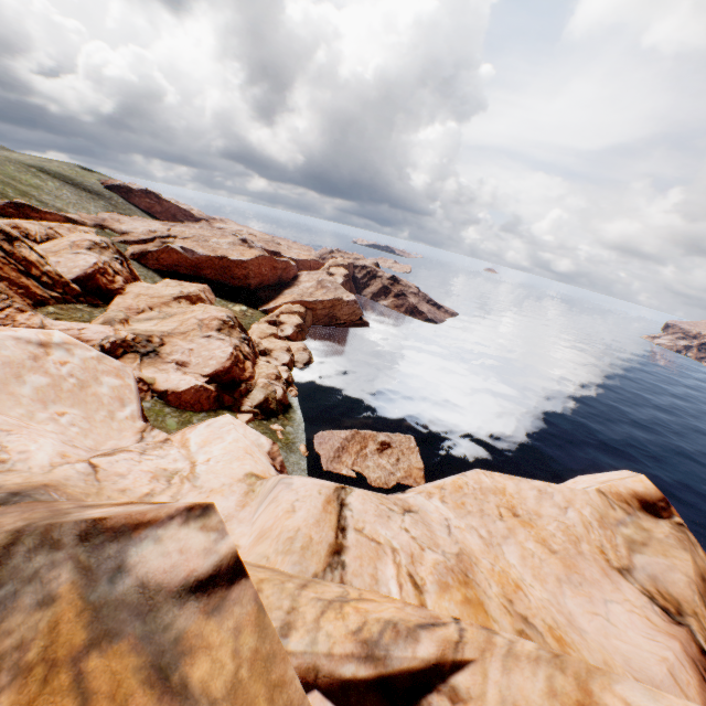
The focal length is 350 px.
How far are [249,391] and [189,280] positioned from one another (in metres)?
40.4

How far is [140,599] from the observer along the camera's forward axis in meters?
3.45

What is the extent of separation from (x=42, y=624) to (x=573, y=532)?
13425mm

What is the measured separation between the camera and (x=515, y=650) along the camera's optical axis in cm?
516

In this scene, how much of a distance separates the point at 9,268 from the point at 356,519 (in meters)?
50.7

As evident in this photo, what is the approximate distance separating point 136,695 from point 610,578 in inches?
487

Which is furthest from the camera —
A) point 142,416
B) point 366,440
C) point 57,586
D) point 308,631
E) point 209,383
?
point 366,440

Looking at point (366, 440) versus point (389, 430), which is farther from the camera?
point (389, 430)

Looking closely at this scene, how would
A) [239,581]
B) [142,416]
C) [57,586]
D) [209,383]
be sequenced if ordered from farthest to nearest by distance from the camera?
[209,383]
[142,416]
[239,581]
[57,586]

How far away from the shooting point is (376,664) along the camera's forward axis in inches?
197

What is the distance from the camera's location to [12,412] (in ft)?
36.3

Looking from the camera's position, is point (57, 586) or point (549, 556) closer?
point (57, 586)

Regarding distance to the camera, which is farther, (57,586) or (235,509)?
(235,509)

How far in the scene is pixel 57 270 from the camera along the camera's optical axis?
47.4 meters

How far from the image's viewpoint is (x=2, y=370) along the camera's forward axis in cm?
1175

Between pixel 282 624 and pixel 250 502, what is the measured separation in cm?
527

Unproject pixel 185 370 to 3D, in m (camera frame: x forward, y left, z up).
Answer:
(41.03, 19.43, -1.99)

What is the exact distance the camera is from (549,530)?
11477 mm

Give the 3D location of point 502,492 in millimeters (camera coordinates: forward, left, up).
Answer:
(12945, -5482, -5117)

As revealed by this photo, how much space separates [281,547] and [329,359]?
5973cm

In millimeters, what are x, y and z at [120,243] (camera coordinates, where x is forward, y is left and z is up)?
(72000, 47362, 22388)

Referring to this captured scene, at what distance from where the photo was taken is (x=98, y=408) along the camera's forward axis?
13523mm

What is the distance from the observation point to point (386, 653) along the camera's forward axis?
16.7 feet
